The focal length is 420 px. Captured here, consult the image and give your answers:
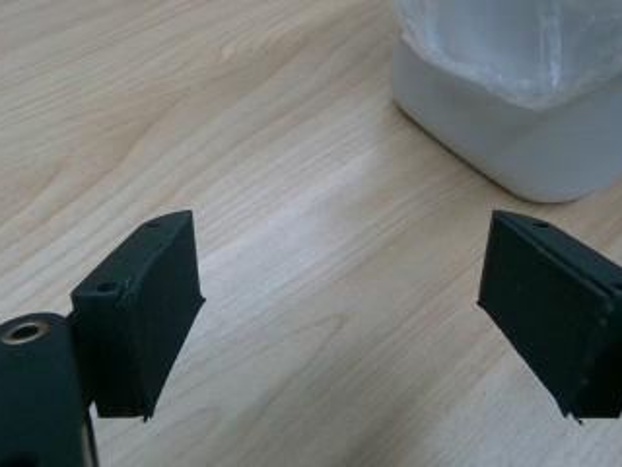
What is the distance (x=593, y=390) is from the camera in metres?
0.074

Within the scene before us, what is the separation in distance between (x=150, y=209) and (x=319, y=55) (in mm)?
123

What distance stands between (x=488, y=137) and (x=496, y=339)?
0.073m

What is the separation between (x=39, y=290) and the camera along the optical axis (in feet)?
0.479

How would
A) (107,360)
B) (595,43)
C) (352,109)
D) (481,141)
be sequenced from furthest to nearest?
(352,109) > (481,141) > (595,43) > (107,360)

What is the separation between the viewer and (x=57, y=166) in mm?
179

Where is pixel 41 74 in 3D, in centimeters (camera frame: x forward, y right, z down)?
(21.6, -14.0, -8.2)

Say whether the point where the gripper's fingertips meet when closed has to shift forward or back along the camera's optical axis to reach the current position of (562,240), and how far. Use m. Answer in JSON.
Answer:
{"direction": "back", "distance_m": 0.026}

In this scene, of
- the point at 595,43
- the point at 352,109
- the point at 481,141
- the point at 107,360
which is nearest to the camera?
the point at 107,360

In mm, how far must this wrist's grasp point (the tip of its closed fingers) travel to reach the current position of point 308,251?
45

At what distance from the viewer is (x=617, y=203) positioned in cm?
17.0

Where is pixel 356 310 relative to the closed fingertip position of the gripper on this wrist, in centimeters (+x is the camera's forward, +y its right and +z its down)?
(3.1, 0.7, 2.4)

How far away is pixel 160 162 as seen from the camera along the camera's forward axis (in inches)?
7.10

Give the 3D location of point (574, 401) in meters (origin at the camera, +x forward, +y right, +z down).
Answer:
(0.075, 0.047, 0.030)

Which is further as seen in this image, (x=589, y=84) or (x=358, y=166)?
(x=358, y=166)

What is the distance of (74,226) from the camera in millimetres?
161

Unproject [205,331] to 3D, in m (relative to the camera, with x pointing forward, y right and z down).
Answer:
(0.138, -0.035, 0.032)

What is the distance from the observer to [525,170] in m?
0.157

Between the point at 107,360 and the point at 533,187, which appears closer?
the point at 107,360

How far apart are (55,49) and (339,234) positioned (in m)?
0.195

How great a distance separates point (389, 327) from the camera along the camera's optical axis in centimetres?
13.9

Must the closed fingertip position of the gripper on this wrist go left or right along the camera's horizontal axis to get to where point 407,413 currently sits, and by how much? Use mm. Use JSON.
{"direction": "right", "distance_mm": 20}

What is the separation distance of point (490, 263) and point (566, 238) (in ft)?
0.056

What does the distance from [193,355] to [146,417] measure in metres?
0.058

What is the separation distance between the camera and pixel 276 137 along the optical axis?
0.620 feet

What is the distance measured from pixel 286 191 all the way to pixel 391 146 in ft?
0.171

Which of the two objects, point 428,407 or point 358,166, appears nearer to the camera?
point 428,407
